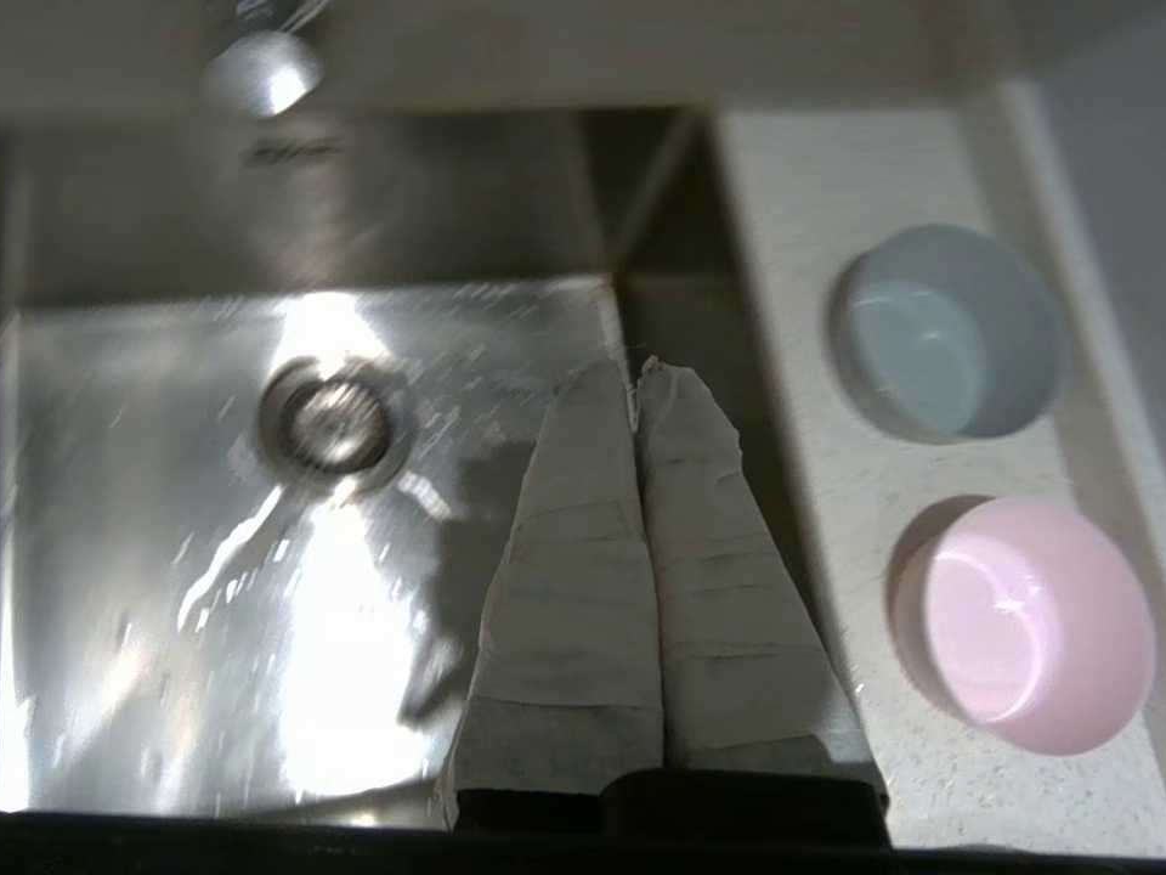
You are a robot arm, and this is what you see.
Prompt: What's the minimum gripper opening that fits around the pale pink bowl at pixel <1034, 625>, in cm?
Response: Best guess: 11.6 centimeters.

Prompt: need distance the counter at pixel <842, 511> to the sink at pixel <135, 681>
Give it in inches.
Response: Looks like 18.9 inches.

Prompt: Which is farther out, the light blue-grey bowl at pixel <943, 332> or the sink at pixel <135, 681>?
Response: The sink is more distant.

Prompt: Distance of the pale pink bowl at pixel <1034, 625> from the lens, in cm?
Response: Roughly 41.9 centimeters.

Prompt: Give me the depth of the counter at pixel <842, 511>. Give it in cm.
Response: Close to 42.2 centimeters.

